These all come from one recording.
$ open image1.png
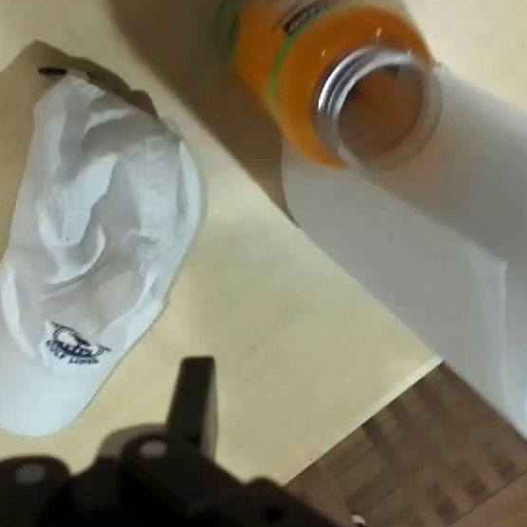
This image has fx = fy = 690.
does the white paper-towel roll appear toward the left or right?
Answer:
Right.
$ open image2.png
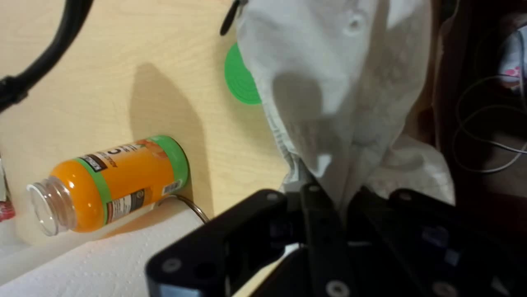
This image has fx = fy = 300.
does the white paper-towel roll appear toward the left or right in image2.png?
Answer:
Left.
